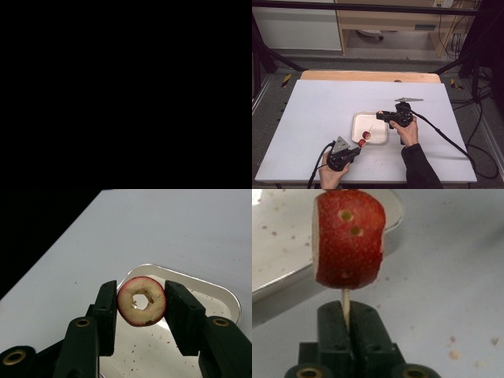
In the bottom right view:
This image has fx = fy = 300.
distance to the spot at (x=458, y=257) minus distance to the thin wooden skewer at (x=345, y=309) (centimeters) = 12
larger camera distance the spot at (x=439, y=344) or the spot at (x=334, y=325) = spot at (x=439, y=344)
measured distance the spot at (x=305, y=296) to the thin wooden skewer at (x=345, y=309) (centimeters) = 6
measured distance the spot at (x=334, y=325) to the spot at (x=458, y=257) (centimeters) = 14
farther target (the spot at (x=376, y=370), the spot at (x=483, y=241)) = spot at (x=483, y=241)
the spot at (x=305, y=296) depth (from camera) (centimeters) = 15
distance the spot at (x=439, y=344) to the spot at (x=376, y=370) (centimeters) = 9
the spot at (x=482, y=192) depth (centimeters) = 29
